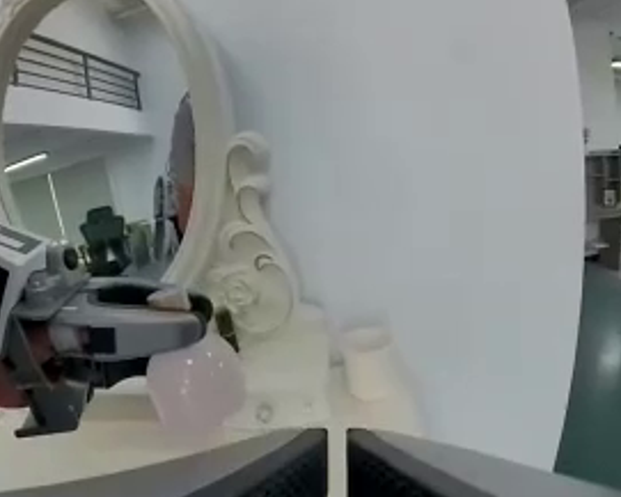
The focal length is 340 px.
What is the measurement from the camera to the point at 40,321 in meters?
0.202

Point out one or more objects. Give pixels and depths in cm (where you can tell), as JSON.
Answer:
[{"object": "ornate white-framed mirror", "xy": [214, 200]}, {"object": "bottle", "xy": [198, 383], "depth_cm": 24.7}, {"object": "small white cup", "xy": [367, 360], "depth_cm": 53.8}]

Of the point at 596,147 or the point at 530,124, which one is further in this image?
the point at 596,147

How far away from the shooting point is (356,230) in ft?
1.859

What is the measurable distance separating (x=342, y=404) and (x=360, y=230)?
0.955 ft

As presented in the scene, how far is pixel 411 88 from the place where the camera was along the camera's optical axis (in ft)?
1.662

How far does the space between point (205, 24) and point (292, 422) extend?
2.075 feet

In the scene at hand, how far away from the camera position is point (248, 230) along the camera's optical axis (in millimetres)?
546

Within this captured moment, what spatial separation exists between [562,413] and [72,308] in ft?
3.136

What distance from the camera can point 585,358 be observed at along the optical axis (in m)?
1.528

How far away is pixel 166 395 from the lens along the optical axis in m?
0.244

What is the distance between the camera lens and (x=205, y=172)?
1.723 ft

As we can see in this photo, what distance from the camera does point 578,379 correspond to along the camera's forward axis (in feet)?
4.594

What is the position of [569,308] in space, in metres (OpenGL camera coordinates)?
(0.528, -0.122, -0.594)

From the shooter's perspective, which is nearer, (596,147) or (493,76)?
(493,76)

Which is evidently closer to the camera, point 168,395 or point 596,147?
point 168,395

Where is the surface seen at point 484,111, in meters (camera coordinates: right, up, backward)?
(0.286, 0.230, -0.511)

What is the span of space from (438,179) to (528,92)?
22.6 cm
